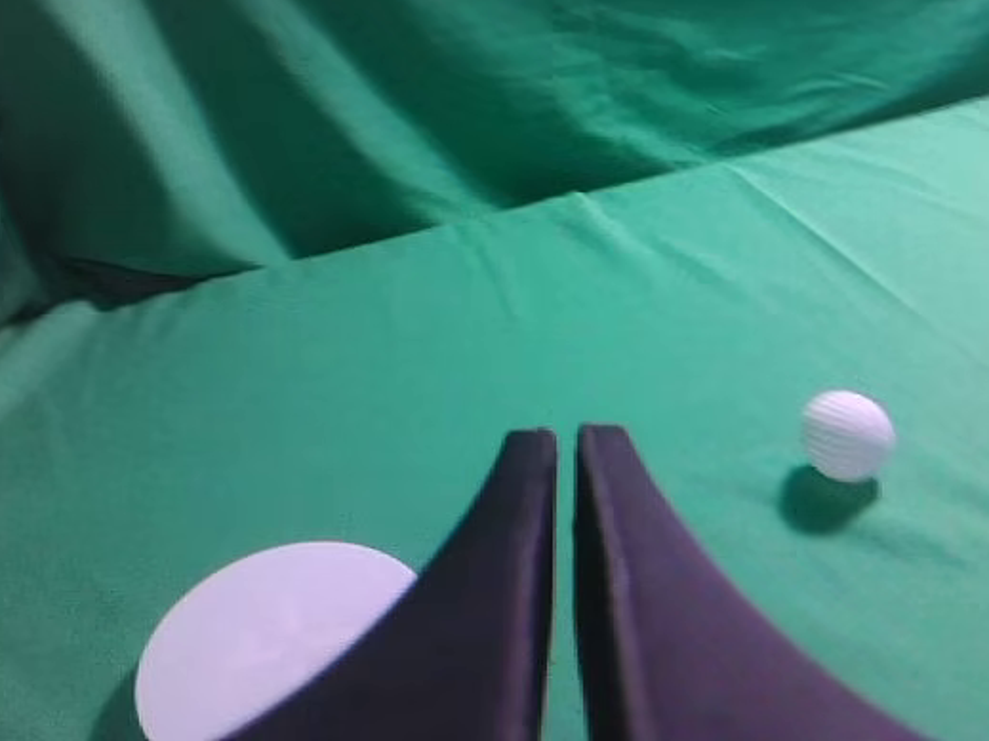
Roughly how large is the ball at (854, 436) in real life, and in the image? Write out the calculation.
True span ≈ 3.8 cm
Endpoints: (805, 436), (894, 436)
Span in pixels = 894 - 805 = 89 px
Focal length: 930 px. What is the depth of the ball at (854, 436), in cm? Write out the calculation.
Distance from the camera = focal length × true span / span in pixels = 930 × 3.8 / 89 = 39.7 cm
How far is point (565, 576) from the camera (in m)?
0.107
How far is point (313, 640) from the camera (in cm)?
38.5
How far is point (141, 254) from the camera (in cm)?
71.9
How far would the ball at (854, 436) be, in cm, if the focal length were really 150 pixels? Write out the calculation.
Distance from the camera = focal length × true span / span in pixels = 150 × 3.8 / 89 = 6.4 cm
